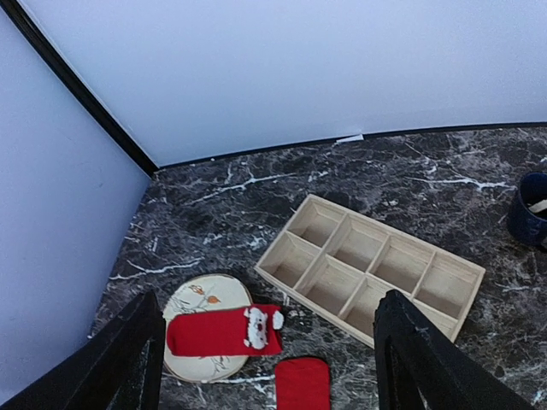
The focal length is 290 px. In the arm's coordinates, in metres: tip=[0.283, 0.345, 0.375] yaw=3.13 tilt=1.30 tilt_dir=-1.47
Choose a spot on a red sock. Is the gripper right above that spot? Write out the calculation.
Red sock: pixel (302, 380)
Going straight down, the gripper lands at: (362, 379)
Error right in the image ≈ -0.086 m
Error up in the image ≈ 0.007 m
Image right, in the arm's axes = (cos(yaw), sin(yaw)) = (cos(3.13), sin(3.13)) = (-1.000, 0.012)
Image up, in the arm's axes = (-sin(yaw), cos(yaw)) = (-0.012, -1.000)
Move = error right * image right + error up * image up = -0.086 * (-1.000, 0.012) + 0.007 * (-0.012, -1.000) = (0.086, -0.008) m
New position = tip + move = (0.283, 0.345) + (0.086, -0.008) = (0.369, 0.337) m
Distance to move = sqrt(0.086^2 + (-0.008)^2) = 0.086 m
Lined up (within 0.02 m)? 0.086 >= 0.02, so no
